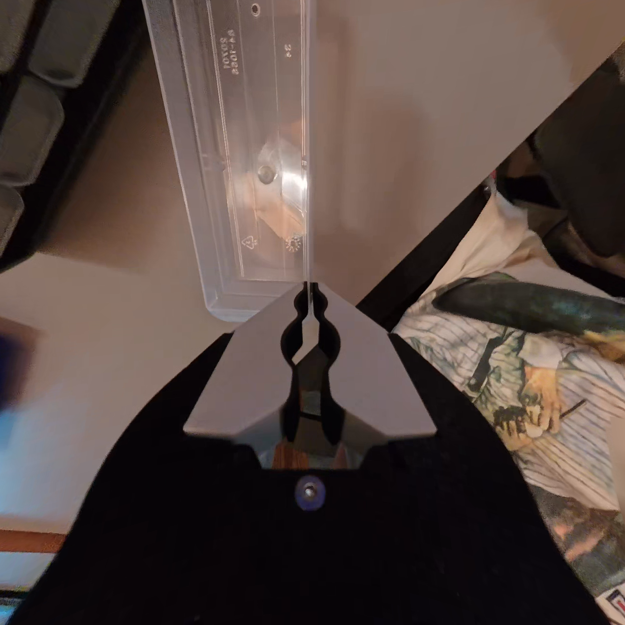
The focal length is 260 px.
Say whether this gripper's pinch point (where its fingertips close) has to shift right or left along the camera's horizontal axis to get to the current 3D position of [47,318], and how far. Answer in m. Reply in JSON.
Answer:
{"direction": "left", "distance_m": 0.244}

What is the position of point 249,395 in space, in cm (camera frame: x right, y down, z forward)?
(-1.8, 2.3, 7.4)

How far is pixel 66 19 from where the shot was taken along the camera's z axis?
10.9 centimetres

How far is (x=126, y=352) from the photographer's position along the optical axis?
27.5cm

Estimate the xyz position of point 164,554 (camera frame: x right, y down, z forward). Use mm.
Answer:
(-24, 39, 42)

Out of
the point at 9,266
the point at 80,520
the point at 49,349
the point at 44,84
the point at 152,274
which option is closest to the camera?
the point at 80,520

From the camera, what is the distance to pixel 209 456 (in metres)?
0.059

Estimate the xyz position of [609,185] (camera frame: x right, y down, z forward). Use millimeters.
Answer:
(311, -133, 274)

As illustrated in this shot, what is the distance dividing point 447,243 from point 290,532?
1.120 ft

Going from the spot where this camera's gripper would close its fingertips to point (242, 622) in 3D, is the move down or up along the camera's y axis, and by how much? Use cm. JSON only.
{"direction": "down", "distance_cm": 5.8}

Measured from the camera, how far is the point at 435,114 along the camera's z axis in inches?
7.76

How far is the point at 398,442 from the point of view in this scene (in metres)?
0.063

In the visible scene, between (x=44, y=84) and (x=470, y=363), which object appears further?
(x=470, y=363)

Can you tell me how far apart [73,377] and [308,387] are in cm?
30.2

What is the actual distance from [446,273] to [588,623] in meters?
0.342

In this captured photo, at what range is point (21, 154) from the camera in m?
0.133

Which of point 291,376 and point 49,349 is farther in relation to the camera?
point 49,349

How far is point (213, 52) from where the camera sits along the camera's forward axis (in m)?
0.133

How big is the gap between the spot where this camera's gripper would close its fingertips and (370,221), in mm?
119

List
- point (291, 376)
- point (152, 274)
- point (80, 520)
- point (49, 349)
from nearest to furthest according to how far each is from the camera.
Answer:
point (80, 520), point (291, 376), point (152, 274), point (49, 349)

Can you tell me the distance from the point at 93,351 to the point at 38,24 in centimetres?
25.2

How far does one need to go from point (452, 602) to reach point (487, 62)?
281mm

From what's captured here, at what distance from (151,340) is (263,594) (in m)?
0.283

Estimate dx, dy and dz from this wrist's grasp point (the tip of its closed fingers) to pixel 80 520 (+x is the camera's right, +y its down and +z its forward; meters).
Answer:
(-0.044, 0.054, -0.103)

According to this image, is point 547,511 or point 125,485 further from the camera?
point 547,511

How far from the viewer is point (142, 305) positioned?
0.248m

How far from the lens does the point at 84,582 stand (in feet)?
0.131
